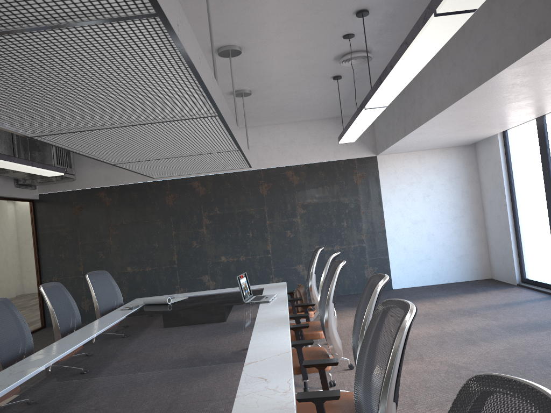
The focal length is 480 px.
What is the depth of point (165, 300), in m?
5.438
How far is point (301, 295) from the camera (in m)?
5.497
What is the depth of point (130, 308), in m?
5.186
